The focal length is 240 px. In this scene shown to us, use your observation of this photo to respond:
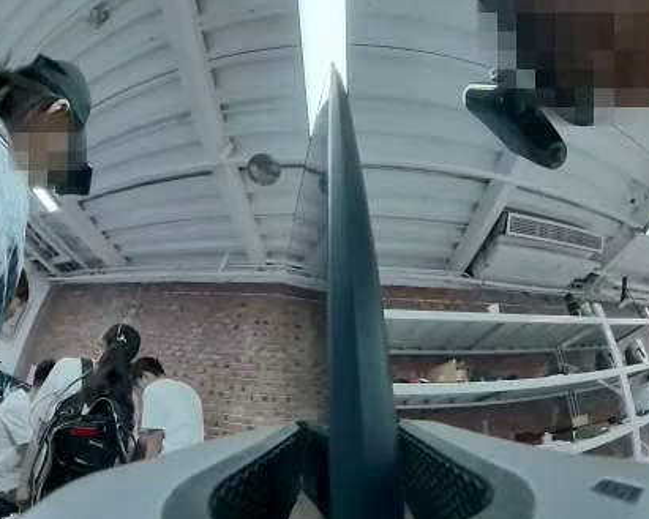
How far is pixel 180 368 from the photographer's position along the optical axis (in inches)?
71.46

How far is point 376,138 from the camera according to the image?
1582mm

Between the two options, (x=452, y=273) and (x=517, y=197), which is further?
(x=452, y=273)

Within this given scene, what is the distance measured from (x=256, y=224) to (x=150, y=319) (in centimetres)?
150.6

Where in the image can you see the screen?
(352, 303)

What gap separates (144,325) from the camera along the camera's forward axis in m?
2.139

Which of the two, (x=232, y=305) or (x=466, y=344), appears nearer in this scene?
(x=466, y=344)

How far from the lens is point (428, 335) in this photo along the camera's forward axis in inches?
58.66

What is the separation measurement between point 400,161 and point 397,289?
1142 mm

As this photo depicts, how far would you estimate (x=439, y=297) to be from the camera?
6.828 feet

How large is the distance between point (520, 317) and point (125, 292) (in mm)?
3889

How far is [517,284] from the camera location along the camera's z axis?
6.447ft

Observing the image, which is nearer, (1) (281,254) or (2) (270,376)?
(2) (270,376)

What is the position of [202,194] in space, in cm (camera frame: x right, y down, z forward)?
(-109.6, -61.3, 208.5)

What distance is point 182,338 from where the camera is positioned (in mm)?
2008

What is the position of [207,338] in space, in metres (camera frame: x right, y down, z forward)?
(-1.084, 0.687, 1.992)

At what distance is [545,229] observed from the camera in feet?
5.214

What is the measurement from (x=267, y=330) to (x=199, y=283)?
101.4 cm
